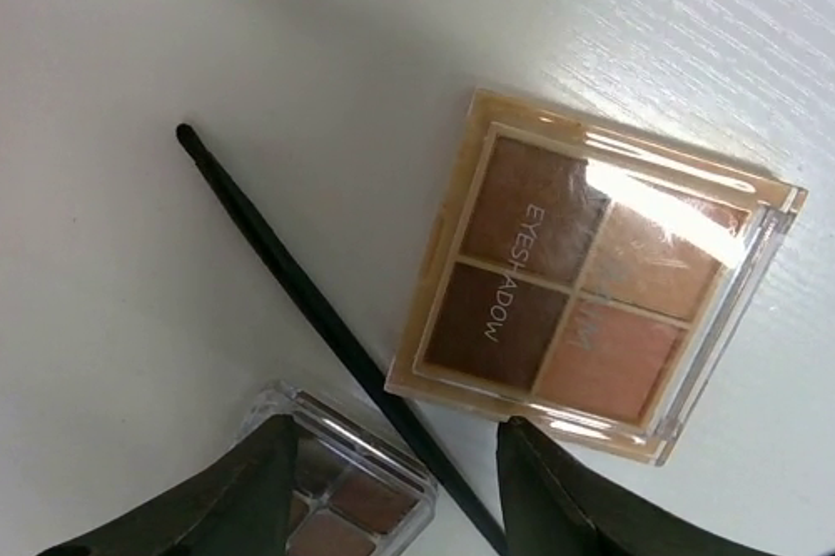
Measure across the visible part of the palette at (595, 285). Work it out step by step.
Real size ≈ 6.9 cm
Edge pixels: (433, 235), (733, 328)
Apparent size = √((733 − 433)² + (328 − 235)²) = 314 px
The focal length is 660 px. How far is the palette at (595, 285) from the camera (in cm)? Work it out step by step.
Depth = focal length × real size ÷ apparent size = 660 × 6.9 ÷ 314 = 14.5 cm
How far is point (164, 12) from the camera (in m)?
0.128
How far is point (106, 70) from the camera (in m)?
0.133
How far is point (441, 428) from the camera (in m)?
0.162
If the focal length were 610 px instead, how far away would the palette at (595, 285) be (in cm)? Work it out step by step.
Depth = focal length × real size ÷ apparent size = 610 × 6.9 ÷ 314 = 13.4 cm
